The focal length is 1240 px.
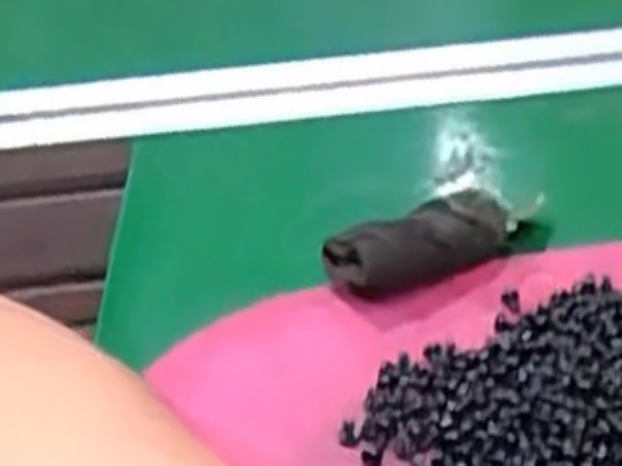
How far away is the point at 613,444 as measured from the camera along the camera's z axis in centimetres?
26.3

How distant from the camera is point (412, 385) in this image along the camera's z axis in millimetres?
300

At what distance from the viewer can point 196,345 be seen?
0.332m

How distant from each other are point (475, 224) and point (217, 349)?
7.6cm

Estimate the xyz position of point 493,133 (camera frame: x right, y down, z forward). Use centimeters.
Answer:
(6.0, -3.3, 40.4)

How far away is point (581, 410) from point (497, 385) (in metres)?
0.024

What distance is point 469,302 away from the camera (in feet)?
1.055

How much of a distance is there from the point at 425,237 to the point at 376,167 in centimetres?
7.3

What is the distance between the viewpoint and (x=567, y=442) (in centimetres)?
26.9

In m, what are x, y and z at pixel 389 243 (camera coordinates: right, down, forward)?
(0.021, 0.003, 0.322)

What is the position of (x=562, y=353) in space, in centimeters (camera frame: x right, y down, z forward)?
(6.0, 2.9, 29.2)

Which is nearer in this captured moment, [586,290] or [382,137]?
[586,290]

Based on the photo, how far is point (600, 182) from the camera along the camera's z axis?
0.378 meters

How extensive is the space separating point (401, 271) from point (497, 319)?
0.029 m

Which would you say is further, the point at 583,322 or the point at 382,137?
the point at 382,137

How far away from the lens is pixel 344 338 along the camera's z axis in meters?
0.321

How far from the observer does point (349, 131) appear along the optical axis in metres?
0.412

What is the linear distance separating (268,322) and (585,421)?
3.86 inches

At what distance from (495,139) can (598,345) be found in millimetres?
123

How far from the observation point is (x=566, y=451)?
0.268m
